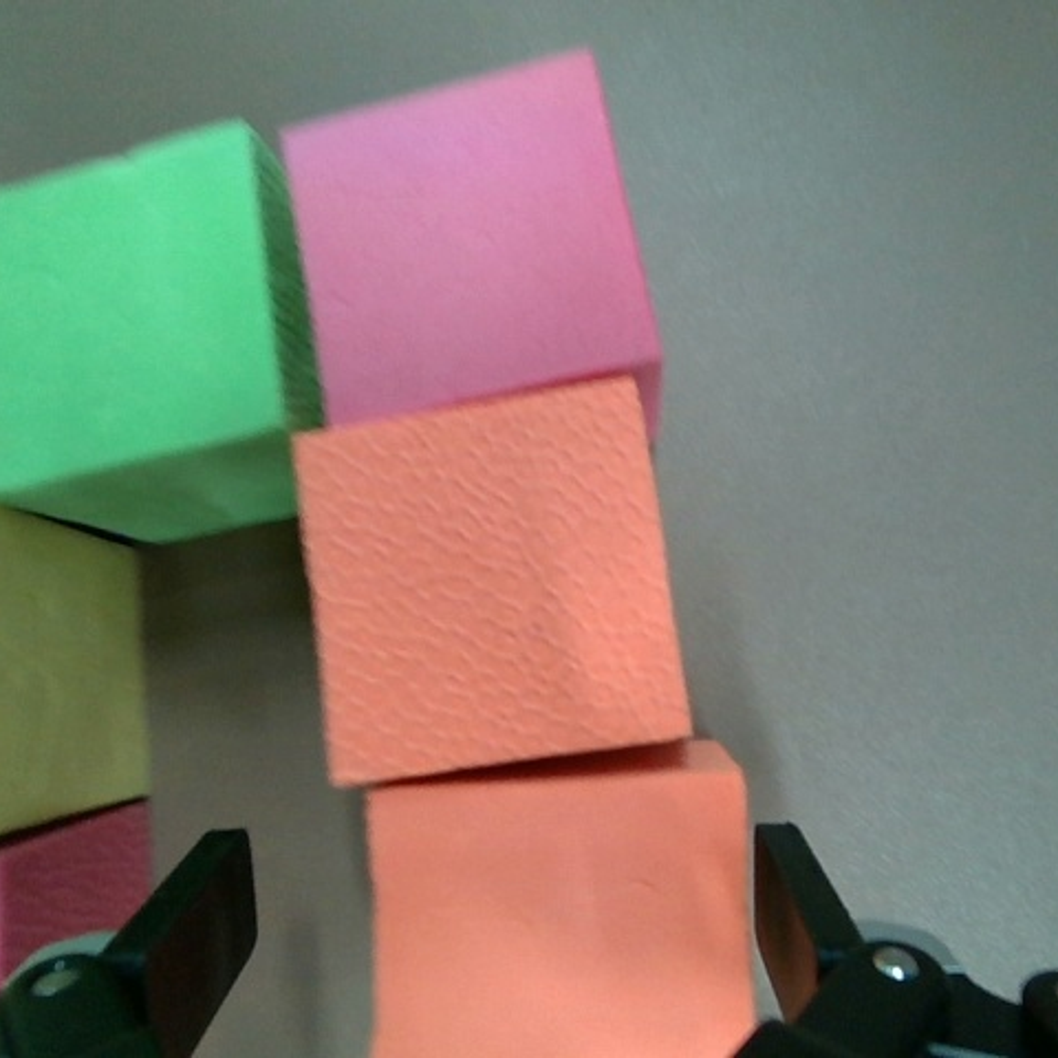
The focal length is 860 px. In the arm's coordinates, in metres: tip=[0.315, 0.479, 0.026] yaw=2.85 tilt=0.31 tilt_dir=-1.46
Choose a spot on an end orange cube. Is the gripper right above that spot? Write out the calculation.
End orange cube: at (558, 904)
Where the gripper would land: (507, 842)
Gap right in the picture ≈ 0.014 m
Gap up in the picture ≈ -0.002 m
Picture right, in the arm's axes = (cos(yaw), sin(yaw)) = (cos(2.85), sin(2.85)) = (-0.958, 0.287)
Picture up, in the arm's axes = (-sin(yaw), cos(yaw)) = (-0.287, -0.958)
Move = gap right · picture right + gap up · picture up = 0.014 · (-0.958, 0.287) + (-0.002) · (-0.287, -0.958) = (-0.013, 0.006) m
Target = tip + move = (0.315, 0.479) + (-0.013, 0.006) = (0.302, 0.485) m
Length of the move = √((-0.013)² + 0.006²) = 0.014 m
Lined up (within 0.02 m)? 0.014 < 0.02, so yes
